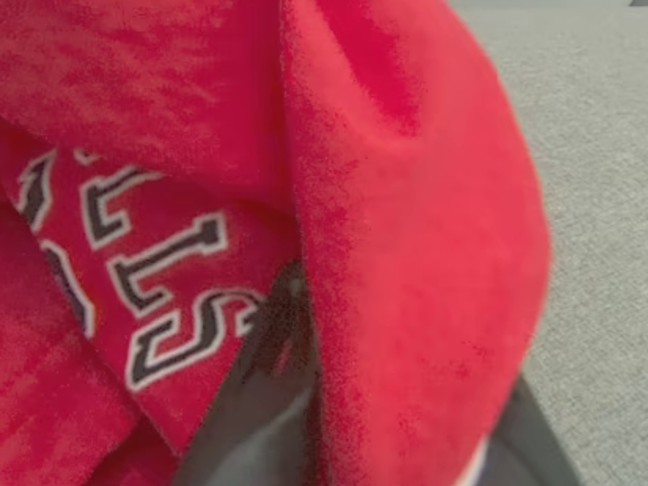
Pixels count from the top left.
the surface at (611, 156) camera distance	35.1 cm
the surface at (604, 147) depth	35.6 cm
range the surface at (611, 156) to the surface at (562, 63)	8.6 cm
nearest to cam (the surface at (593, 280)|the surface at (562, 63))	the surface at (593, 280)
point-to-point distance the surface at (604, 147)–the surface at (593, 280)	10.4 cm
